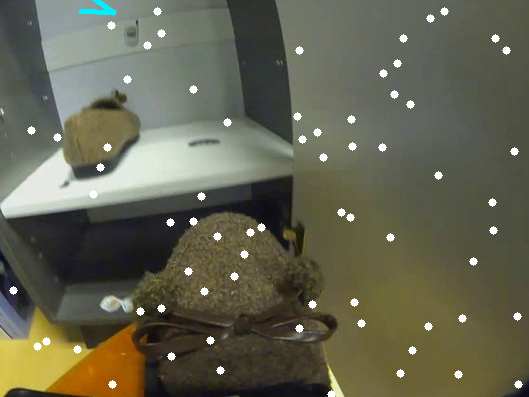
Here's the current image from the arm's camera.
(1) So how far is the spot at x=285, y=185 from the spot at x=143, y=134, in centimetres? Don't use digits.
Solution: Twenty-five centimetres
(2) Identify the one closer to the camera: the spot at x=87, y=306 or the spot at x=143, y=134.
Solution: The spot at x=87, y=306
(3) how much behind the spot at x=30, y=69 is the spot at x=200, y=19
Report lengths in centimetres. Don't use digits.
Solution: Eleven centimetres
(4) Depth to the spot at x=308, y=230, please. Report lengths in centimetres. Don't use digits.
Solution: Thirty-three centimetres
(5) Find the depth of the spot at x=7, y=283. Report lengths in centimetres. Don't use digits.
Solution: Thirty-seven centimetres
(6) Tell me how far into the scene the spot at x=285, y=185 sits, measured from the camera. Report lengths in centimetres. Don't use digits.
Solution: Thirty-seven centimetres
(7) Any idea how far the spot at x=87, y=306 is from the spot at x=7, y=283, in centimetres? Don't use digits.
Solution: Nineteen centimetres
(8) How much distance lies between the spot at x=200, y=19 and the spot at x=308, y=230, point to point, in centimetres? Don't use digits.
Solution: Forty-three centimetres
